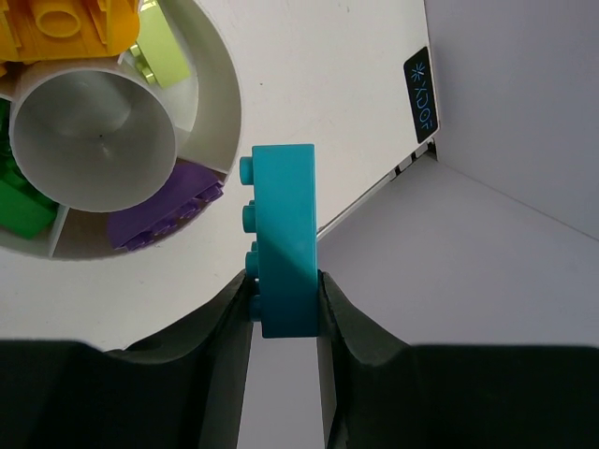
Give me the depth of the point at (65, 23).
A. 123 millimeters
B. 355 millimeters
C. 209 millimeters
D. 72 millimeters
A.

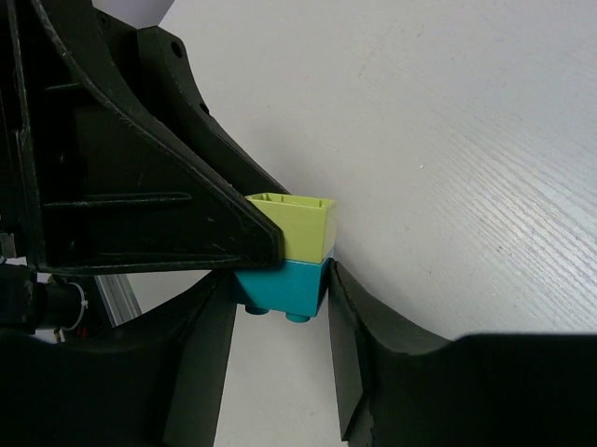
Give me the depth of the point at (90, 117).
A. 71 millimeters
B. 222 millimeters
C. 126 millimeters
C.

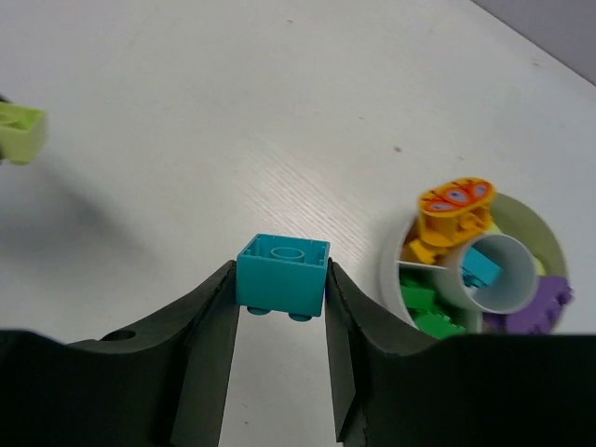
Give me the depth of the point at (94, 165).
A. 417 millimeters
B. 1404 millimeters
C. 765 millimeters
A.

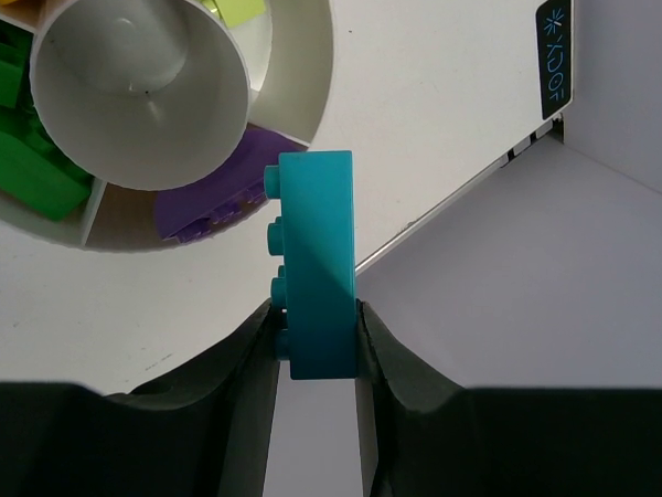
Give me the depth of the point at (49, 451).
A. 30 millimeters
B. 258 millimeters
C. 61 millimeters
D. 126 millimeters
A.

